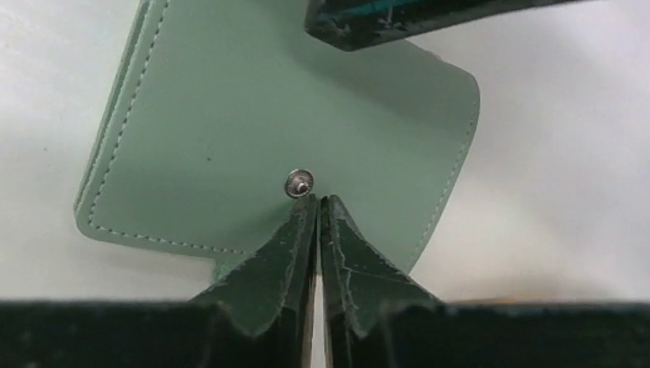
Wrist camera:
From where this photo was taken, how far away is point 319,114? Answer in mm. 144 mm
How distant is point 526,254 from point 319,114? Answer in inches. 5.3 in
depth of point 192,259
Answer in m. 0.155 m
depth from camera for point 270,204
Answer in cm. 14.7 cm
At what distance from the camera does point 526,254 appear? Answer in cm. 23.4 cm
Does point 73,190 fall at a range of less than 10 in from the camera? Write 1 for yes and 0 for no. 1
